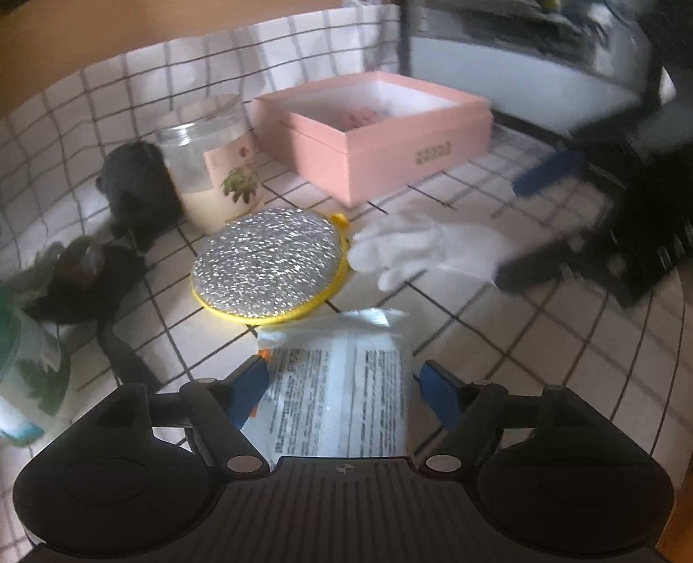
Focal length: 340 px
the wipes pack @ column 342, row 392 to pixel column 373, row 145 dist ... 7.3 inches
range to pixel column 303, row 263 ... 8.6 inches
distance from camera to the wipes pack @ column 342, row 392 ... 6.2 inches
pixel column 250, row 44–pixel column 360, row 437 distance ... 17.0 inches
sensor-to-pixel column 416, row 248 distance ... 8.3 inches
